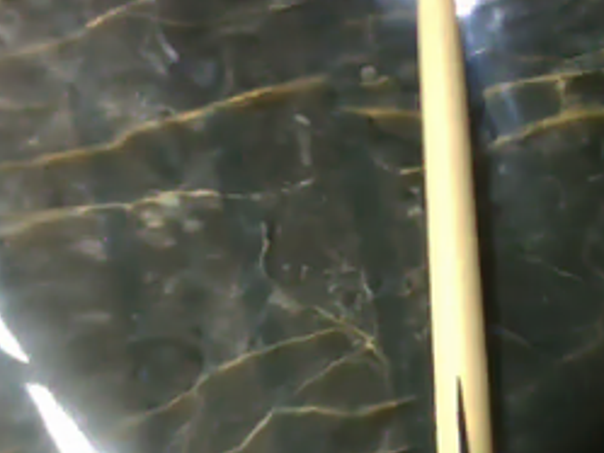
Please report the distance between the lens and the spot at pixel (137, 216). Reply in plain English.
Answer: I'd estimate 35.5 centimetres.
is the camera less than 60 centimetres away from the spot at pixel (491, 148)
True or false?
Answer: true
Depth estimate for the spot at pixel (171, 6), please. Reply in plain English.
Answer: I'd estimate 36.1 centimetres.
